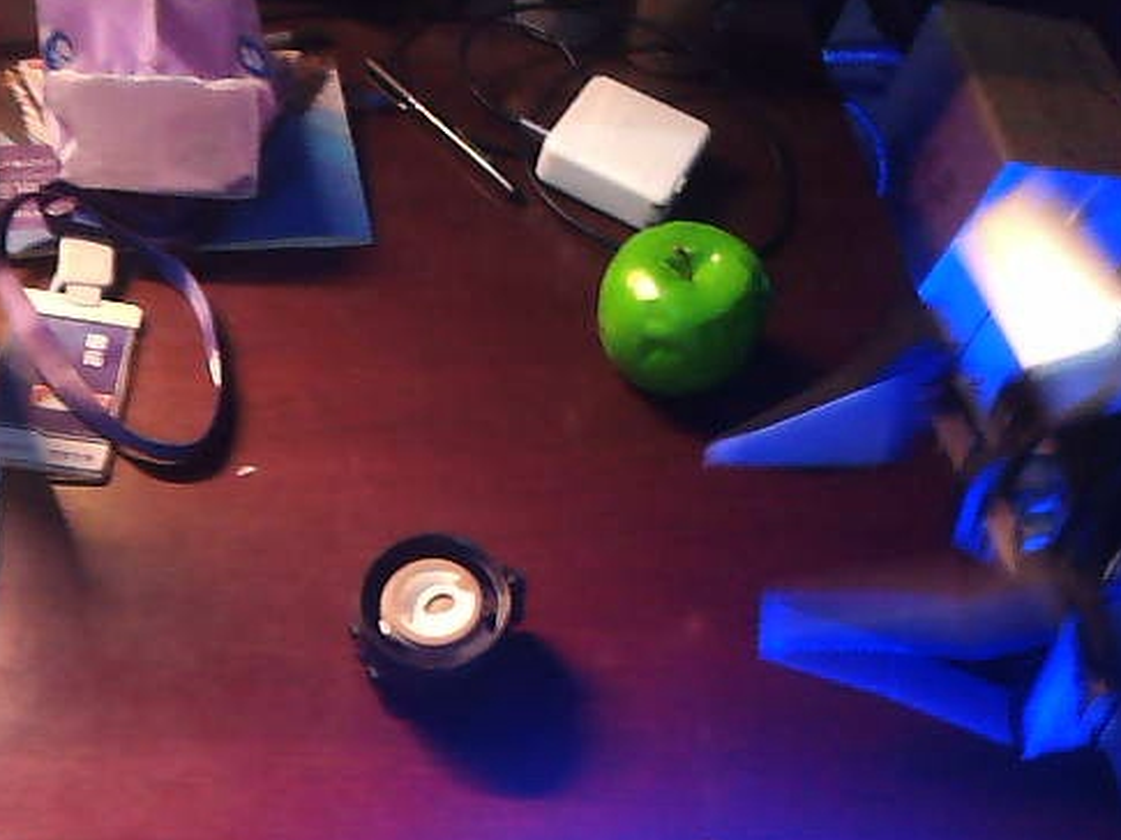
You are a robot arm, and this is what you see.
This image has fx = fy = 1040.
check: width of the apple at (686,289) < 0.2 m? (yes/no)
yes
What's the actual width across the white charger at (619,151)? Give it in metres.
~0.080 m
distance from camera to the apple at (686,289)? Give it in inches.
~19.3 in
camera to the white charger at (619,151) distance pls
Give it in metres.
~0.598 m
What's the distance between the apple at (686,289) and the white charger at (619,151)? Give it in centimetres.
~14.9 cm
